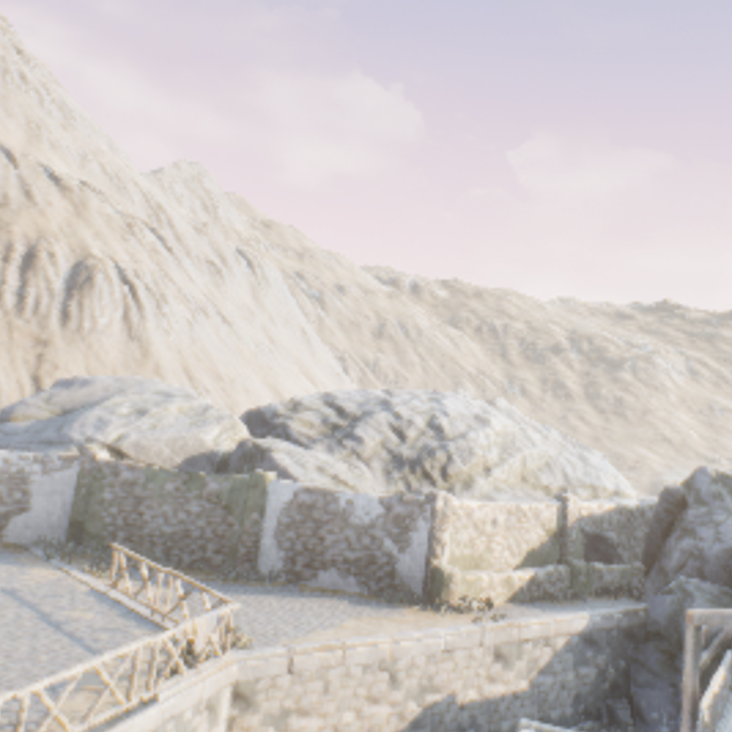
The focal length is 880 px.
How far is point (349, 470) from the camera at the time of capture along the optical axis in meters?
35.0

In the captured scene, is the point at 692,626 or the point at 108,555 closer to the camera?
the point at 692,626

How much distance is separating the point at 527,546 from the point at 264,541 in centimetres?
877

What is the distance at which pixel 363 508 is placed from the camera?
95.8ft

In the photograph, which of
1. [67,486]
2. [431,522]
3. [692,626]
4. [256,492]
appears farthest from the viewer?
[67,486]

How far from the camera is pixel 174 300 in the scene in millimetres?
70485

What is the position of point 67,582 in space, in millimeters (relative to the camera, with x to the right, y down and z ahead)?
(-8120, 5791, 27567)

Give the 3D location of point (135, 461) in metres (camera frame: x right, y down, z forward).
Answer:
(-8.00, 3.14, 34.23)

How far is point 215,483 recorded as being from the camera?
102ft

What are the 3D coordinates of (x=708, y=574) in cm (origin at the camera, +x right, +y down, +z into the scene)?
(1129, 665, 2867)

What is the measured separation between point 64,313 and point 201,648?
148 ft

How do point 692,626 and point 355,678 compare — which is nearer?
point 692,626

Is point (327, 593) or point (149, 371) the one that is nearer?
point (327, 593)

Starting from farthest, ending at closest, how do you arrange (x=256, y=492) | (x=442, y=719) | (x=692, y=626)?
(x=256, y=492)
(x=442, y=719)
(x=692, y=626)

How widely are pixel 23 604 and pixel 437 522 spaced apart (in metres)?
11.4

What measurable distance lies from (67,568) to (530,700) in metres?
14.2

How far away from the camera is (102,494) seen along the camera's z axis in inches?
1271

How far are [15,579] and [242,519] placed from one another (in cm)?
655

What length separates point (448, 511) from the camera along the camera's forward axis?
28.5 meters

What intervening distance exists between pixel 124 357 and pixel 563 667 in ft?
133

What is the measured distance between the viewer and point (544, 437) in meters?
43.4

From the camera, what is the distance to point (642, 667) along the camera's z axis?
28.2 meters

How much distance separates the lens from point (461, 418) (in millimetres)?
40726
